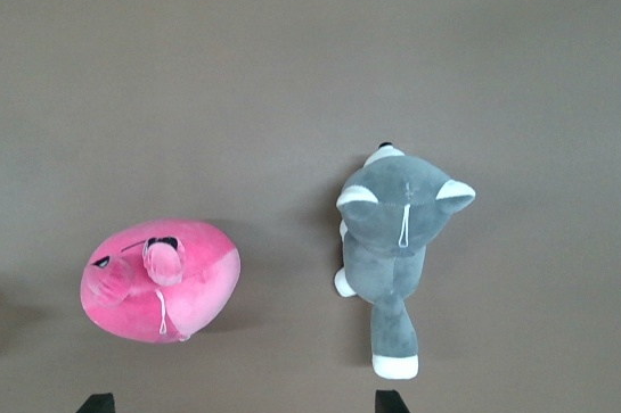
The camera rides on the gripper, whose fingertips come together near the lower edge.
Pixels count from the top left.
What is the separation between the fingertips and the husky plush @ (394, 204) (mm)?
~325 mm
Figure out the distance from the fingertips to the pink toy @ (162, 277). Measure in mm.
~282 mm
